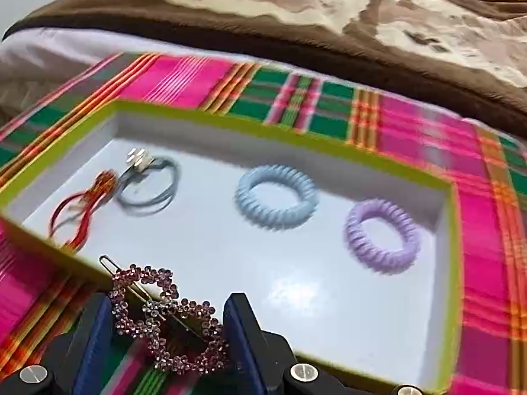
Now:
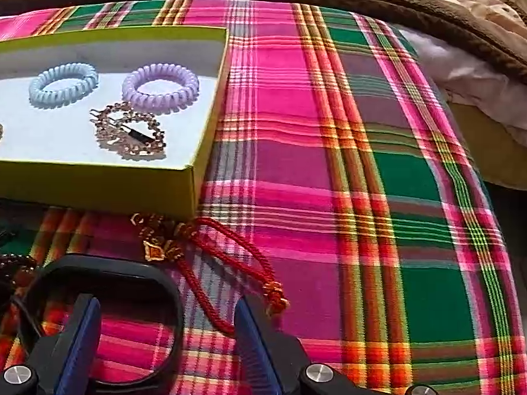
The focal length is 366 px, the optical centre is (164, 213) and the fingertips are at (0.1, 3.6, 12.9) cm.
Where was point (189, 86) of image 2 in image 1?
[411, 240]
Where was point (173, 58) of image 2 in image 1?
[393, 195]
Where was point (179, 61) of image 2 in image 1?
[399, 202]
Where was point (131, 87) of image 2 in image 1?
[354, 225]
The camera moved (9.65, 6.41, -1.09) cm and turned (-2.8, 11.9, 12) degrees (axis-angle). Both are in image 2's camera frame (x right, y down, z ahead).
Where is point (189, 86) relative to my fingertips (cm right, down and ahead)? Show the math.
Same point in image 1: (411, 240)
Lens distortion: too large to triangulate
Depth: about 22.7 cm
Right of the camera: about 1.6 cm
Down from the camera: about -8.3 cm
Offset = (right, down, depth) - fingertips = (1.6, -8.3, 22.7) - (0.1, 3.6, 12.9) = (1.5, -11.9, 9.8) cm
Between the fingers? no
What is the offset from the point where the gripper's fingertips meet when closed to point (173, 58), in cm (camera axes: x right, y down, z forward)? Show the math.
Same point in image 1: (393, 195)
Lens distortion: too large to triangulate
Depth: about 25.4 cm
Right of the camera: about 0.7 cm
Down from the camera: about -11.5 cm
Offset = (right, down, depth) - fingertips = (0.7, -11.5, 25.4) - (0.1, 3.6, 12.9) = (0.6, -15.1, 12.5) cm
Between the fingers? no
